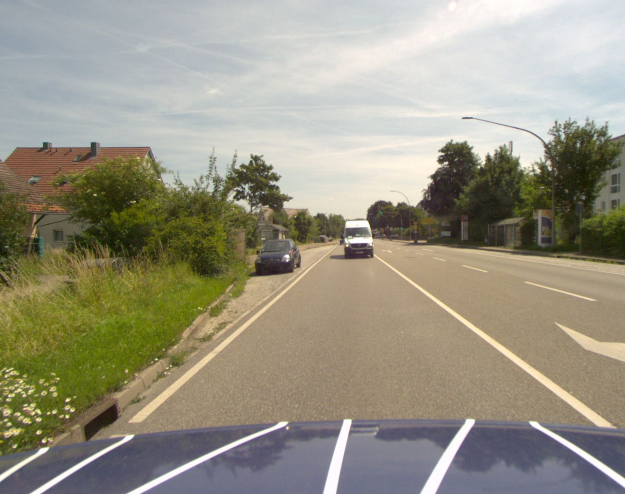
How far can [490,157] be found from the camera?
3770cm

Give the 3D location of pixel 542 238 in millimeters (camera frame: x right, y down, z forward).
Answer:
(17441, -666, 25740)

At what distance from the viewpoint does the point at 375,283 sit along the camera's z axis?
1234cm

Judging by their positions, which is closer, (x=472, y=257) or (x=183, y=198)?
(x=183, y=198)

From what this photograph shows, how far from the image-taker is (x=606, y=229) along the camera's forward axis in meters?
17.8

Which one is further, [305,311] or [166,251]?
[166,251]

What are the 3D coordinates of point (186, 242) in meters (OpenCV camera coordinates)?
(-3.89, -0.15, 11.96)

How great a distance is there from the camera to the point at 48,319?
5.57 metres

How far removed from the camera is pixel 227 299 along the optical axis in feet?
34.4

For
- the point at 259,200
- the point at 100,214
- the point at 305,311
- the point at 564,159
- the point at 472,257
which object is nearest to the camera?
the point at 305,311

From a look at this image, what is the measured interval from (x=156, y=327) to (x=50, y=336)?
150cm

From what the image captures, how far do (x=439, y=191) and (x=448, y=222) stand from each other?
4.73 meters

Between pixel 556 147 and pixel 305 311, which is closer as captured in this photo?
pixel 305 311

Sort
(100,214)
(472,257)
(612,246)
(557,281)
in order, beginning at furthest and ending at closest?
1. (472,257)
2. (612,246)
3. (100,214)
4. (557,281)

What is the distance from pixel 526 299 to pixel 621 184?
40038mm

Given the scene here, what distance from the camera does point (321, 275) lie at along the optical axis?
15.3 m

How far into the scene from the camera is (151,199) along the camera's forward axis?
15.6 meters

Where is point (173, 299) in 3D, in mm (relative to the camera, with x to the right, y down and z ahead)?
(-3141, 1210, 8816)

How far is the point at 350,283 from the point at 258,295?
10.3ft

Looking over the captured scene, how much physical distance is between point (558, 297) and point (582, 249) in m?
16.2

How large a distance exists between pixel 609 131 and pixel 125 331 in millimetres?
30092

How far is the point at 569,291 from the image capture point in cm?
895

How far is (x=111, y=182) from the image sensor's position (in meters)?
15.2
